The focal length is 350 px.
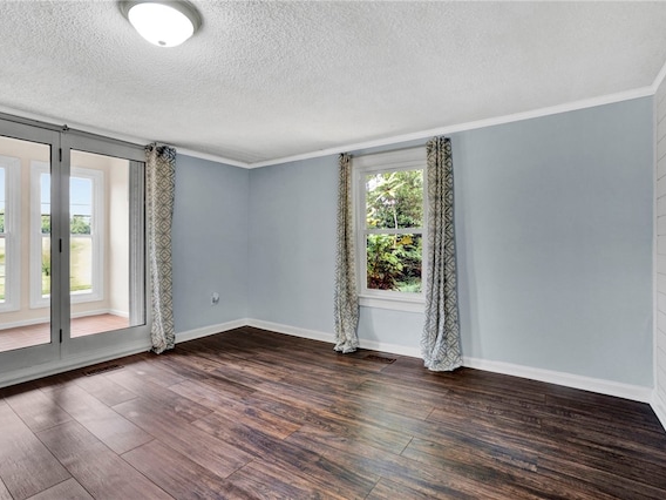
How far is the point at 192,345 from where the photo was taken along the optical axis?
4.30 metres

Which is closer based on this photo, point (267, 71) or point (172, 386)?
point (267, 71)

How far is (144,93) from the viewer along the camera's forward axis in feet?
8.97

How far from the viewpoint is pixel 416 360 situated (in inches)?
149

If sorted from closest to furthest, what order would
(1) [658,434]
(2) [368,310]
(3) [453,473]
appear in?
(3) [453,473] → (1) [658,434] → (2) [368,310]

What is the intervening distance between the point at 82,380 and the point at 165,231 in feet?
5.74

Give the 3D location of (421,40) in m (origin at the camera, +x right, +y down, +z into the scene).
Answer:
(0.52, -1.23, 2.06)

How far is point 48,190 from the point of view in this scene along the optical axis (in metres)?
3.31

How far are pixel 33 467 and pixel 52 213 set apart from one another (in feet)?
7.75

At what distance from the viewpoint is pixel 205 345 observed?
431 centimetres

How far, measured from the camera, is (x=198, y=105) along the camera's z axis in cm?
299

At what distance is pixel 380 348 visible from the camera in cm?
414

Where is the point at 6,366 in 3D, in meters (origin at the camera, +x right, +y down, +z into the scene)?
(-2.93, 1.05, 3.03)

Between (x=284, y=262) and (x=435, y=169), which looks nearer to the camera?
(x=435, y=169)

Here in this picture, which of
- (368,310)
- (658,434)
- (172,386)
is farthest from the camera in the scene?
(368,310)

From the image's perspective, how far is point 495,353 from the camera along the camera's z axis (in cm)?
346

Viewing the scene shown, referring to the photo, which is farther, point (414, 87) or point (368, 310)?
point (368, 310)

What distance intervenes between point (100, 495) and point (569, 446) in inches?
106

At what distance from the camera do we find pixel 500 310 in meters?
3.42

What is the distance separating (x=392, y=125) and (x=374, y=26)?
1.69m

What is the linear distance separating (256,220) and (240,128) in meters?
1.83

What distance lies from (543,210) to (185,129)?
3617 millimetres

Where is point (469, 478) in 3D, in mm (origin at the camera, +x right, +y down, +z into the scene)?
(741, 1241, 1919)
